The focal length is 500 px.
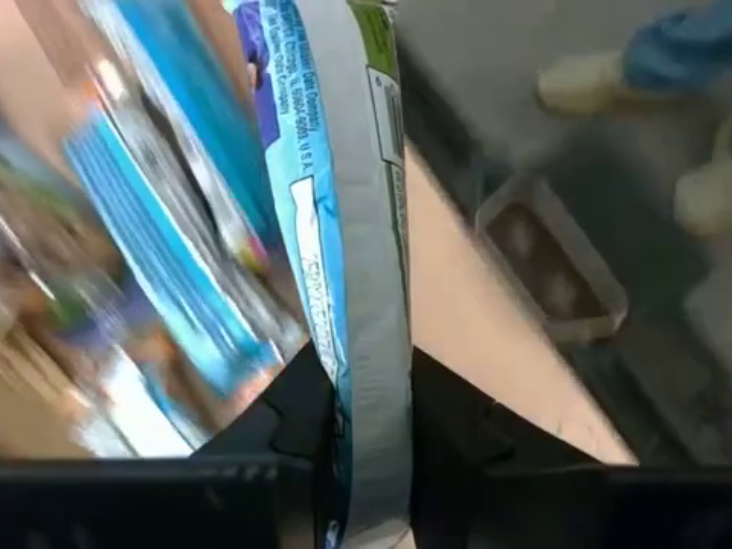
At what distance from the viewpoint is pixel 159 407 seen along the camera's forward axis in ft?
0.53

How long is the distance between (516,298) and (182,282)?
0.374 ft

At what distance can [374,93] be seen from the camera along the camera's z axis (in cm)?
8.1

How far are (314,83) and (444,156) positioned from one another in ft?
0.38

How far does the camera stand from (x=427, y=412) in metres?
0.07

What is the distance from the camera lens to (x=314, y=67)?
0.08 metres

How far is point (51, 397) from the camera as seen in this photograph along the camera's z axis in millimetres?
166

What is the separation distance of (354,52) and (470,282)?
0.11 meters

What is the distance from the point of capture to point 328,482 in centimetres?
8.0

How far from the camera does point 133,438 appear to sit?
157 mm

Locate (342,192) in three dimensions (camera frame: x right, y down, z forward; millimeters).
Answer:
(-4, -13, 77)

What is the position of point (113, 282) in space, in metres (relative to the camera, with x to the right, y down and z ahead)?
(-0.087, 0.003, 0.164)

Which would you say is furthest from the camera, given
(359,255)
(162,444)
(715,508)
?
(162,444)

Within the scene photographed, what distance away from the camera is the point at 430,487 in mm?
75

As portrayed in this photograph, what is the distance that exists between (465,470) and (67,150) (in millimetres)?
178

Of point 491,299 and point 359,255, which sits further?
point 491,299

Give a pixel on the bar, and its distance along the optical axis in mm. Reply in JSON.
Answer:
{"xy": [359, 388], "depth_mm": 76}

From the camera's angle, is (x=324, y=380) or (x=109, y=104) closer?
(x=324, y=380)
